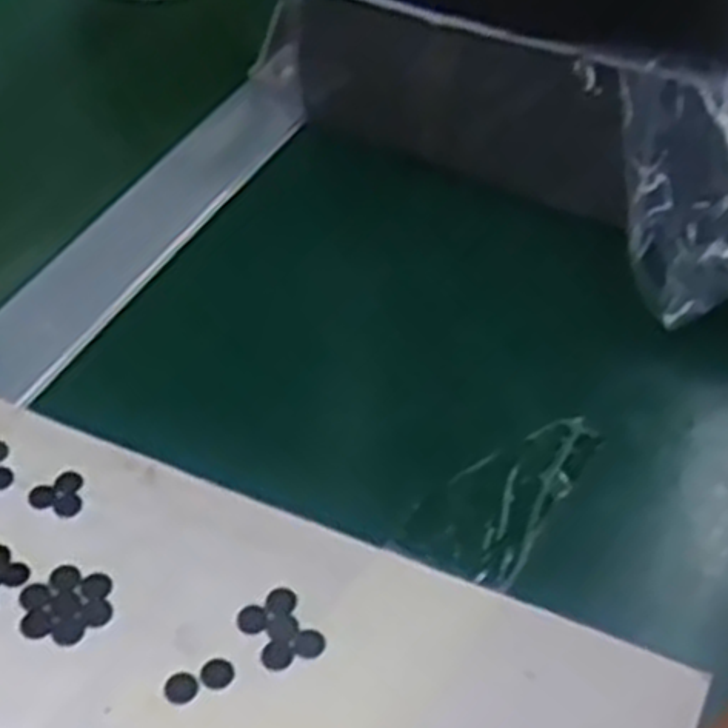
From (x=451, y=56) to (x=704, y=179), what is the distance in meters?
0.126

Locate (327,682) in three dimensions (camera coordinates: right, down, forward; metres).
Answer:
(-0.012, 0.101, 0.374)

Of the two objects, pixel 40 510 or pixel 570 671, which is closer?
pixel 570 671

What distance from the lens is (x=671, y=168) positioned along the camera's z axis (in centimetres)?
48.6

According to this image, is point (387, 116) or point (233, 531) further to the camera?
point (387, 116)

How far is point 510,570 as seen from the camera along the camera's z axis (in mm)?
403

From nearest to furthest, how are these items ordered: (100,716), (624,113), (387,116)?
(100,716), (624,113), (387,116)

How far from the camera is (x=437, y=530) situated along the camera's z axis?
42.3 centimetres

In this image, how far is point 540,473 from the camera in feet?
1.430

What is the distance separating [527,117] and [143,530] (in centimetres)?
25.2

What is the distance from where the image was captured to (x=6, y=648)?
37.9cm

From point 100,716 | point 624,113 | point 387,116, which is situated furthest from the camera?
point 387,116

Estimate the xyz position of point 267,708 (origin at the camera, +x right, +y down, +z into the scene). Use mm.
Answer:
(-30, 107, 366)

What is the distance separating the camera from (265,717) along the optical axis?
0.364 metres

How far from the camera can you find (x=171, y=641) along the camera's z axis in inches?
15.05

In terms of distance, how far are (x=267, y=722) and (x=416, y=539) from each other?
3.44 inches

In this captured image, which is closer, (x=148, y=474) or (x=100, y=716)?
(x=100, y=716)

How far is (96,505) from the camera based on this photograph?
421 millimetres

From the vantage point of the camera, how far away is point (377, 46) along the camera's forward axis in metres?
0.548

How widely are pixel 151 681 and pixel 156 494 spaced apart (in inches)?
3.01

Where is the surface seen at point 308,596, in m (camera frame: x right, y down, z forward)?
(-0.018, 0.077, 0.394)
